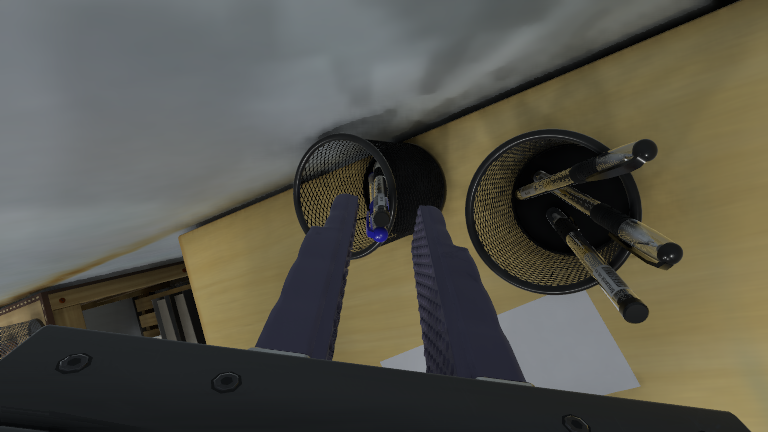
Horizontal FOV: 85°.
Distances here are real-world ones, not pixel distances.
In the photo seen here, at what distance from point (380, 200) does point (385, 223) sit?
2.4cm

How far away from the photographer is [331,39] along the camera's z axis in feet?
0.559

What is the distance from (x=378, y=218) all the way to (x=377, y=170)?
0.353 ft

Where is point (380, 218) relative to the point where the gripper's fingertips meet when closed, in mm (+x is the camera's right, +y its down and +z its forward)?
(-3, -2, 29)

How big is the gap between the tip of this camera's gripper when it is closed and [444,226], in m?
0.035

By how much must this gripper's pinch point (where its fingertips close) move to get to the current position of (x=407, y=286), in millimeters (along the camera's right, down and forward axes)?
(21, 61, 180)

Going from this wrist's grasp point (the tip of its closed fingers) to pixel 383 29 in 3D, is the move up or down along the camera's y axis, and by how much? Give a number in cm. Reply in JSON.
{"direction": "up", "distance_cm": 8.1}

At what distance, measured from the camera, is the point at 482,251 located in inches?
9.70

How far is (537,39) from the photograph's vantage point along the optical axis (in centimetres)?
23.9

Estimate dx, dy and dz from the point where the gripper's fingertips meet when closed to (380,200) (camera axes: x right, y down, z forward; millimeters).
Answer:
(-3, -13, 49)

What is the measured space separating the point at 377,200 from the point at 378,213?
2.5cm

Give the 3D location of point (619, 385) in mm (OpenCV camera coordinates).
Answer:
(169, 122, 303)

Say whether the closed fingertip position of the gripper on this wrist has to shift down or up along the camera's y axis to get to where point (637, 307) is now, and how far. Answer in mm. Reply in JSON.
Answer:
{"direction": "down", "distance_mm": 32}

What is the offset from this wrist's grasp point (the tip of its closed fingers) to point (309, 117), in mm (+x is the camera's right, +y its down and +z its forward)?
(-47, -64, 51)

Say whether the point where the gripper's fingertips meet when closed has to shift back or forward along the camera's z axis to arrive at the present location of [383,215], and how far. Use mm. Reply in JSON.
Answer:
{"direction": "forward", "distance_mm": 29}

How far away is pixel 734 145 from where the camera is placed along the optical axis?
0.838ft

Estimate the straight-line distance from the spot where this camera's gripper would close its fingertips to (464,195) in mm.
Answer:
156

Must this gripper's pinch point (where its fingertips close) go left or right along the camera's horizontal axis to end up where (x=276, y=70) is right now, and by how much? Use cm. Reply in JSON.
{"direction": "left", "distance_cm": 4.8}

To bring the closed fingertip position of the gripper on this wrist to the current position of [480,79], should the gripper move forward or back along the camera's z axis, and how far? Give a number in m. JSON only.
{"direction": "forward", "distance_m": 0.075}

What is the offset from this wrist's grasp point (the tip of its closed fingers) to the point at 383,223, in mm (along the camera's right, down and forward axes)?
(-1, 1, 30)
